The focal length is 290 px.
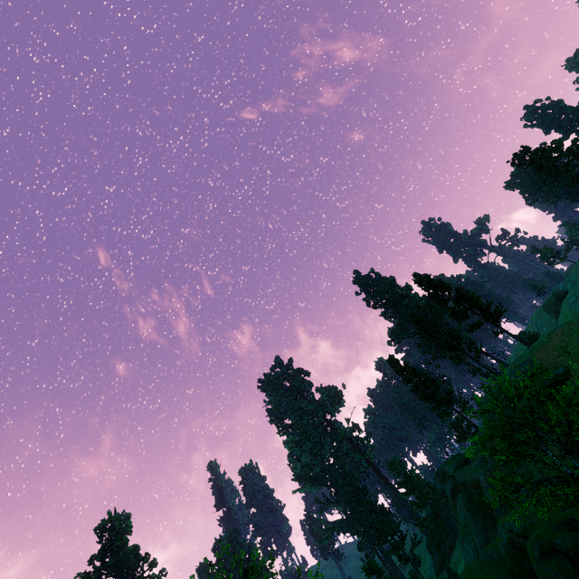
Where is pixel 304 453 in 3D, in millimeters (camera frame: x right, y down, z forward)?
(3896, 42858, 75562)

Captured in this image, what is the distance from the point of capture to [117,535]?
2830 inches

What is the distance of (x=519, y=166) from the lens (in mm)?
51000

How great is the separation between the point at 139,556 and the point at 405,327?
84382mm

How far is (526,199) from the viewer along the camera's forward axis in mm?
76375

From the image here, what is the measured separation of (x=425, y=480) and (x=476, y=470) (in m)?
29.3

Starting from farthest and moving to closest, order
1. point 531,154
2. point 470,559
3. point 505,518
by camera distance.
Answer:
point 531,154 > point 470,559 > point 505,518

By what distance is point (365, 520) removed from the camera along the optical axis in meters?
67.2

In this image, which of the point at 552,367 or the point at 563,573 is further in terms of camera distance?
the point at 552,367

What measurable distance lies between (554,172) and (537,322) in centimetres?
4515

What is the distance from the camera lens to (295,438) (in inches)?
2997

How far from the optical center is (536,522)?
23.4 m

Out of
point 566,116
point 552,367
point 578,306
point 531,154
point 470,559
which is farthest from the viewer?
point 566,116

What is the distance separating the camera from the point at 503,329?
116 feet

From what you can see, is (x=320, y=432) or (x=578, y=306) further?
(x=320, y=432)

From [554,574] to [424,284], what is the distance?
1174 inches

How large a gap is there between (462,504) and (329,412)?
137ft

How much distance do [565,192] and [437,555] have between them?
86.0m

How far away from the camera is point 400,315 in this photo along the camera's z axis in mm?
69812

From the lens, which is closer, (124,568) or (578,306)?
(578,306)

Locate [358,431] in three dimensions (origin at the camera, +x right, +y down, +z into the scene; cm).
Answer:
(1688, 3454, 7062)

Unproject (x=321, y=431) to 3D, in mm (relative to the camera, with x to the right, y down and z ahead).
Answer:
(8688, 38300, 78312)

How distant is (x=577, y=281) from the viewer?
63594 millimetres
